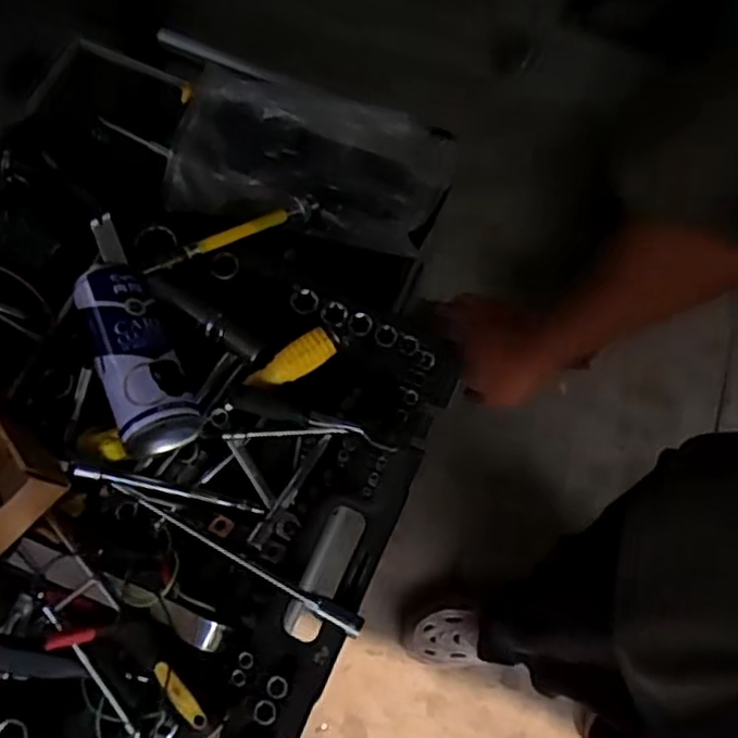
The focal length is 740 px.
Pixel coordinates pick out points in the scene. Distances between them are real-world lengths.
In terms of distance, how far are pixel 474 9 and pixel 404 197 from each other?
119.3 cm

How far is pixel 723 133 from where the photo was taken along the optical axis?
153.0 cm

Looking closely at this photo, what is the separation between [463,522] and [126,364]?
988 mm

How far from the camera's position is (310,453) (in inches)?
25.44

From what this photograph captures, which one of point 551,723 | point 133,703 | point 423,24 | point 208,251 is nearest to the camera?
point 133,703

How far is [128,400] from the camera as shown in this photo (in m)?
0.568

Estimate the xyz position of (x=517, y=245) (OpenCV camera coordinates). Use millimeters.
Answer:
(318, -267, 1590)

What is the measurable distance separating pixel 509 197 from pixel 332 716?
3.402ft

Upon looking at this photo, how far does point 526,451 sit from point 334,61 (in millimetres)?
1018

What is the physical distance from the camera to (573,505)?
1468 mm

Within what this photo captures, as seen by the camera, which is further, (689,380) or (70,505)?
(689,380)

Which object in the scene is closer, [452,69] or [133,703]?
[133,703]

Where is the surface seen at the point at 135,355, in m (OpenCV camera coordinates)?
(-0.182, -0.011, 0.576)

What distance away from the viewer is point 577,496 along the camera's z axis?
147.5 cm

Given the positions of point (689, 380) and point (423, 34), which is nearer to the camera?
point (689, 380)

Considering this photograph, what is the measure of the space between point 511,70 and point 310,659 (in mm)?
1638

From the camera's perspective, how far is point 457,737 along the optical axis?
1.332 meters

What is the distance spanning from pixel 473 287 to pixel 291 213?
37.23 inches

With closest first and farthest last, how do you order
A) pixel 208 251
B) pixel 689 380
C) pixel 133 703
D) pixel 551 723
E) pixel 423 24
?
1. pixel 133 703
2. pixel 208 251
3. pixel 551 723
4. pixel 689 380
5. pixel 423 24

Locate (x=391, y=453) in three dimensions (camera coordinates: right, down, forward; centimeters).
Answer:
(1.9, 7.1, 63.4)

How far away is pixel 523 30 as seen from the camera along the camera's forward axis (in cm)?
176.1

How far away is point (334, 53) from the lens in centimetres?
172.9

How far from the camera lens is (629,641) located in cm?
54.7
